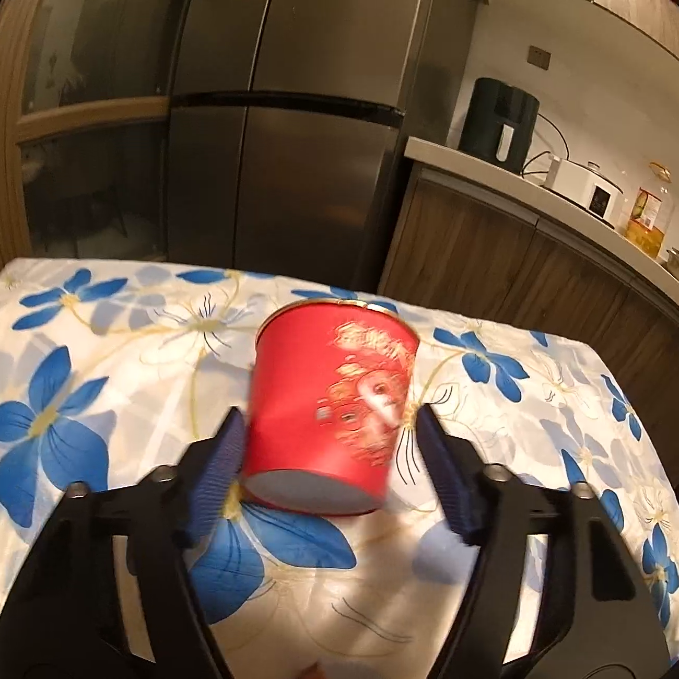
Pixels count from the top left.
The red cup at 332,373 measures six centimetres across.
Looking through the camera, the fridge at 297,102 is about fifty-five centimetres away.
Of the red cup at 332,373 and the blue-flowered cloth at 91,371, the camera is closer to the red cup.
